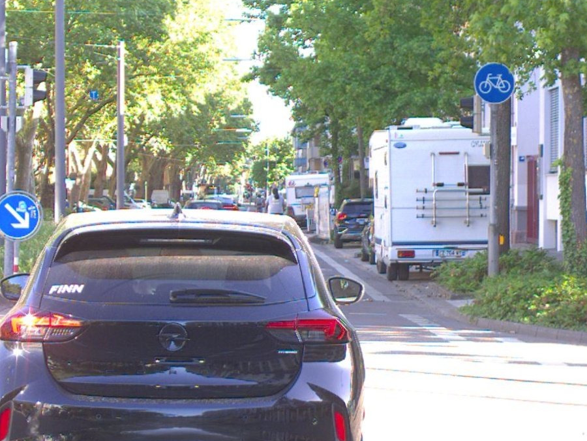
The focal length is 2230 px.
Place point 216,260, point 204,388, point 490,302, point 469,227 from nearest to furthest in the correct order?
point 204,388 < point 216,260 < point 490,302 < point 469,227

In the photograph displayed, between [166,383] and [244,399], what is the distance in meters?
0.32

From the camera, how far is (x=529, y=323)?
26537 mm

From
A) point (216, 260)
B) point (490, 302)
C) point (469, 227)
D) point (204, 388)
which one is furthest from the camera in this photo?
point (469, 227)

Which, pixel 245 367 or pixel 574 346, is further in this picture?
pixel 574 346

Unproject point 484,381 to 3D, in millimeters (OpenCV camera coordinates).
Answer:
(1531, 1281, 17901)

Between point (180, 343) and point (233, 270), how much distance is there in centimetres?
60

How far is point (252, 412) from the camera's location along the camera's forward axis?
906 cm

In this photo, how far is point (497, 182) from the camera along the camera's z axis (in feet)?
132

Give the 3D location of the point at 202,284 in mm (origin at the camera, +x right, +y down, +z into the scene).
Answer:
(-377, 265, 9271)

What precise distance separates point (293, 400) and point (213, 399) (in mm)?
324

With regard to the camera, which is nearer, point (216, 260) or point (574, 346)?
point (216, 260)

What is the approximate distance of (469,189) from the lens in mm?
40405

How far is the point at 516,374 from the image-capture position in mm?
18721

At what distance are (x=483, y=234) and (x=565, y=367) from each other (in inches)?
819

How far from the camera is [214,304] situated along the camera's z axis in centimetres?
914

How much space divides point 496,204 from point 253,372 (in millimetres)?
31663

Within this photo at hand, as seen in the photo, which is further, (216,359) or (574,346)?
(574,346)

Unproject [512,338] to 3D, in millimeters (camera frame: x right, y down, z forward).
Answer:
(2351, 1259, 23942)

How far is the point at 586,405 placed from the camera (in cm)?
1624

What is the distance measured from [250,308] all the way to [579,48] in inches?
766

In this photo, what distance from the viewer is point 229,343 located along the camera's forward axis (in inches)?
354

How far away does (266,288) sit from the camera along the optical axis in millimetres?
9229
